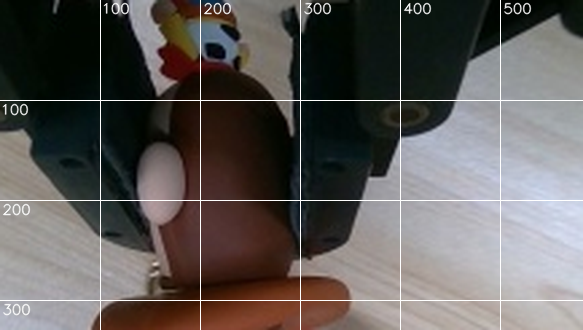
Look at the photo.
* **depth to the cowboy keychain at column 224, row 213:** 3.6 inches
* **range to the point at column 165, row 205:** 3.4 inches
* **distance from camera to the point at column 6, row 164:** 6.5 inches
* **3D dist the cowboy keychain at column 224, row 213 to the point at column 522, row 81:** 4.5 inches
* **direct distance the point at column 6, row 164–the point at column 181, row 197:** 3.9 inches
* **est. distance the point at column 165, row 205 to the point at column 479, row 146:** 4.2 inches
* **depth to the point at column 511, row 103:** 6.6 inches
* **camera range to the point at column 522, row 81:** 6.7 inches
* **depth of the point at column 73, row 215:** 6.4 inches
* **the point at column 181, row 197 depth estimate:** 3.5 inches
